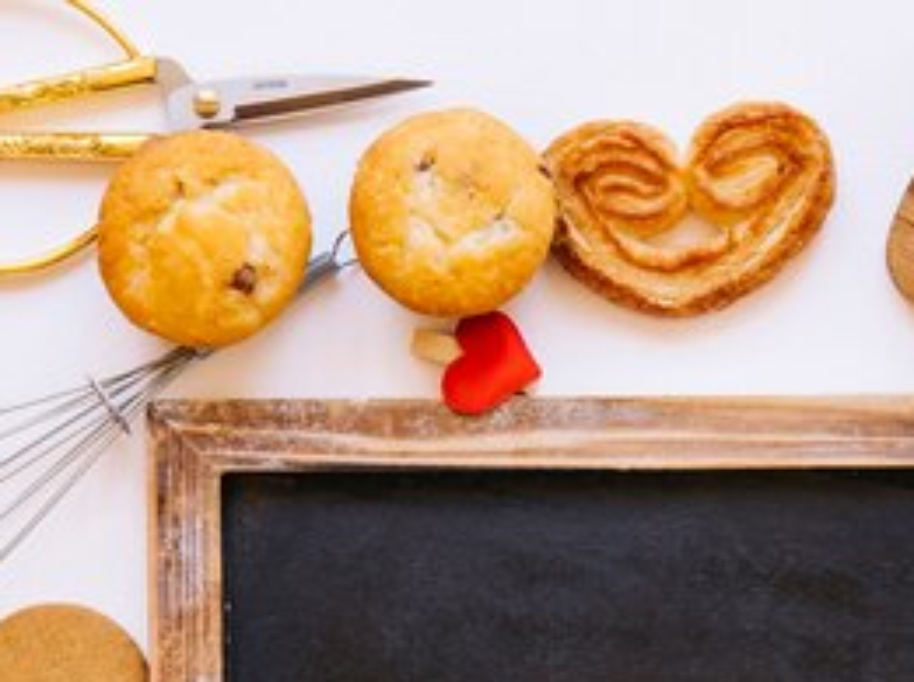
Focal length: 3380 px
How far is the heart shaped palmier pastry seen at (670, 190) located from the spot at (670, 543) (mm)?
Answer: 87 mm
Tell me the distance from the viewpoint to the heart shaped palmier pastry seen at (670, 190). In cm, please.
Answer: 83.6 cm
